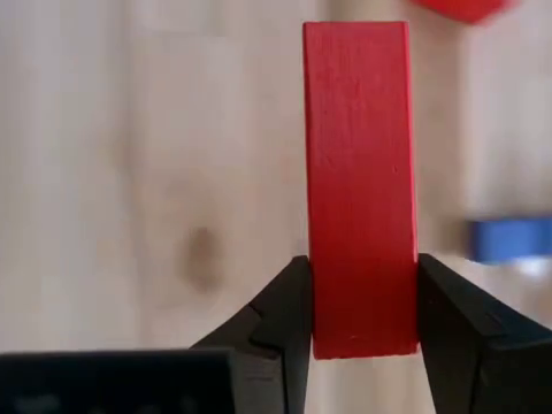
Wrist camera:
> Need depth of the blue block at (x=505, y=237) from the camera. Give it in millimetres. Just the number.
215
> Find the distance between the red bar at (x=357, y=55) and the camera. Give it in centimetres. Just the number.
9.3
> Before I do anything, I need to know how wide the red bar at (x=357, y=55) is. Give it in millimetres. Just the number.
26
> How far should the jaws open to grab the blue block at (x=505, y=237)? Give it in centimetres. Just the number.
2.5
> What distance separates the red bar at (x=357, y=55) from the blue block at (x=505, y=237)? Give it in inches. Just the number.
6.5
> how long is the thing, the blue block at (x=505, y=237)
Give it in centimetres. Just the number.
4.2
